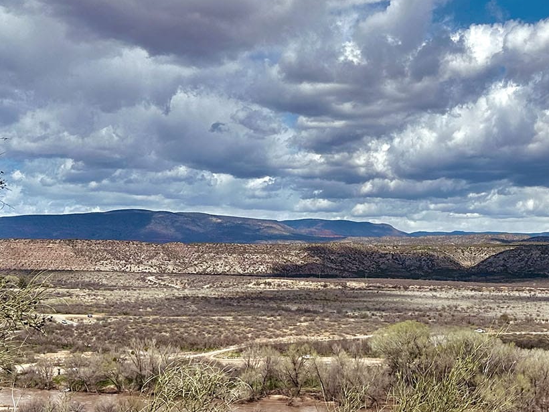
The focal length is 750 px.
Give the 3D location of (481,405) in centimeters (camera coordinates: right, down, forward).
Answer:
(277, 270, 973)

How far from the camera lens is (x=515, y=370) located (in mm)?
24807

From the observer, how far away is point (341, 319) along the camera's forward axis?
53.8m

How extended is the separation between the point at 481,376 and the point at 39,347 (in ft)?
93.6

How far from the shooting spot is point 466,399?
928cm

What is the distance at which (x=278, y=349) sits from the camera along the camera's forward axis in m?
35.6

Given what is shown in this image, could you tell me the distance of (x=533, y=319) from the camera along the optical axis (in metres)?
52.8

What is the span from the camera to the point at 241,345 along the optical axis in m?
37.7

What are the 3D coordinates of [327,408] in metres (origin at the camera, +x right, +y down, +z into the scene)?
(1.54, 5.79, 21.34)

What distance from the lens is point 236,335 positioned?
4203cm

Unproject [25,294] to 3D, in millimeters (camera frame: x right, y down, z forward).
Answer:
(-2762, 1040, 9299)

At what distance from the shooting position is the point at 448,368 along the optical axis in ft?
40.3

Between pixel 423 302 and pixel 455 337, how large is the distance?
159 feet

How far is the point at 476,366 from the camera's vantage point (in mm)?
11285
